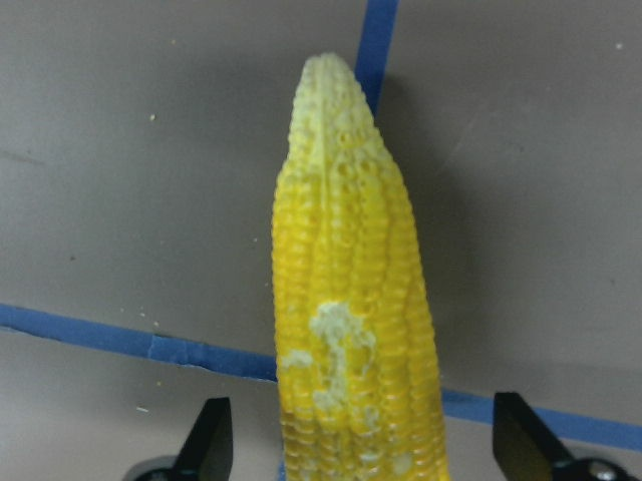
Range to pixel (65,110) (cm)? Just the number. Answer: 15.9
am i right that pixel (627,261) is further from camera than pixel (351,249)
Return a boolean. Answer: True
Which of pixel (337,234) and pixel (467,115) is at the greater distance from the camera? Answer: pixel (467,115)
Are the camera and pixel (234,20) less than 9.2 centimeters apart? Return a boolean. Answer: False
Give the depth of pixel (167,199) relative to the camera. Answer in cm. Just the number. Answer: 16.3
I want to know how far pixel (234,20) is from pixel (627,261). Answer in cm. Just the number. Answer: 15.7
